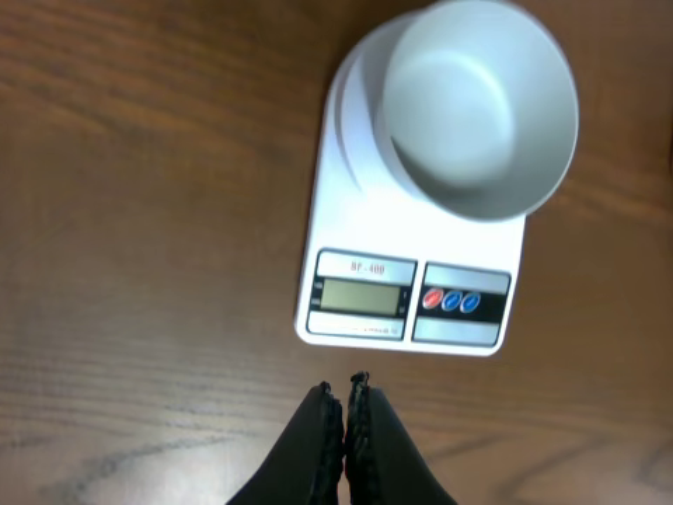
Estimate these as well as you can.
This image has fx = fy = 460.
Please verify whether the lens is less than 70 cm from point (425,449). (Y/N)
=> Y.
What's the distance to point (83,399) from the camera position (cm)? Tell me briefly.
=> About 27.1 cm from the camera.
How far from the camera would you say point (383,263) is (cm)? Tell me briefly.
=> 29.5 cm.
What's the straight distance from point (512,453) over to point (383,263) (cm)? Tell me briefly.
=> roughly 19.2 cm
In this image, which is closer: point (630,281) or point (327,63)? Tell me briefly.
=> Point (327,63) is closest.
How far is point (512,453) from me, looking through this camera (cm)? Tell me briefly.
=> 34.9 cm from the camera.
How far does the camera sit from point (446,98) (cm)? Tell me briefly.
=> Point (446,98) sits about 27.8 cm away.
